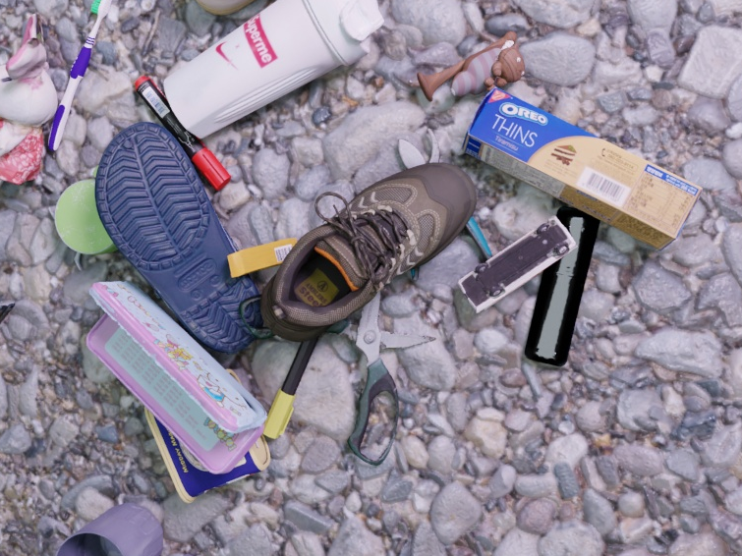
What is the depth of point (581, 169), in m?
0.802
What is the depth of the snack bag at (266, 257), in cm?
90.3
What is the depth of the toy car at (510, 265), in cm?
86.2
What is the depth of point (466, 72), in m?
0.839
